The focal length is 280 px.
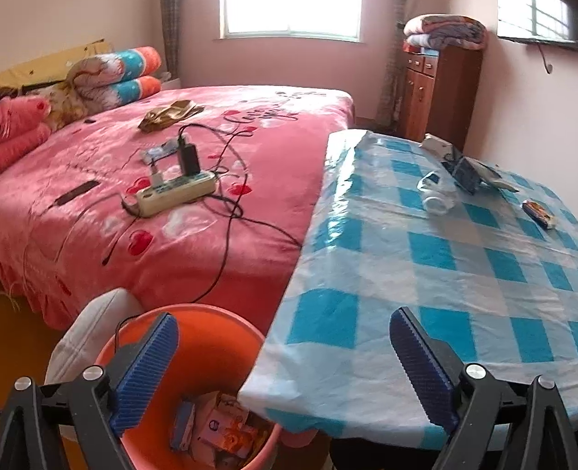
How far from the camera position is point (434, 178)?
379 millimetres

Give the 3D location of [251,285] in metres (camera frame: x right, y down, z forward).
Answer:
(-0.052, 0.071, 0.391)

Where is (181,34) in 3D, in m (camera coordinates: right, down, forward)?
(-1.161, -2.185, 2.351)

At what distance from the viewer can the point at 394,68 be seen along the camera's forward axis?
2.193 meters

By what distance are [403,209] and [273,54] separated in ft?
8.986

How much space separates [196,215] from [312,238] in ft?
0.859

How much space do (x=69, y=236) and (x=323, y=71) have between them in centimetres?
266.7

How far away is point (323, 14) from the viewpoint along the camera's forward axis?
2147 millimetres

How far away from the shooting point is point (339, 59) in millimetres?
2337

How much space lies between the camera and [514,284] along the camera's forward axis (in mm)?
251

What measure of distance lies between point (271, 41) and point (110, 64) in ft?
5.404

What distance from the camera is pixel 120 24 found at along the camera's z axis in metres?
1.799

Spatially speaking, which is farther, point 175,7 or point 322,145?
point 175,7

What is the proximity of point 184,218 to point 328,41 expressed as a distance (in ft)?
8.574

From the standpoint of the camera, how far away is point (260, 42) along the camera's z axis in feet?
7.748

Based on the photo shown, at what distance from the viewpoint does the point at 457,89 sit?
1364 mm

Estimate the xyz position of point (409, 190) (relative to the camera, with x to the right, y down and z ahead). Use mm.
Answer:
(181, -67, 395)

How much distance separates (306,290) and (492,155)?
1.520m

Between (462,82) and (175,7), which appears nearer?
(462,82)

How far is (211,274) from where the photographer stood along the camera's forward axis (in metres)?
0.398

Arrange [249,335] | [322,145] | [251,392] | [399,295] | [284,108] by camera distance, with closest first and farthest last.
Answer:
[251,392], [399,295], [249,335], [322,145], [284,108]

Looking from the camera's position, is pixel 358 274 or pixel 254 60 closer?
pixel 358 274

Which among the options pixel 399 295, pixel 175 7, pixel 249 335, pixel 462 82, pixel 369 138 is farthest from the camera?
pixel 175 7
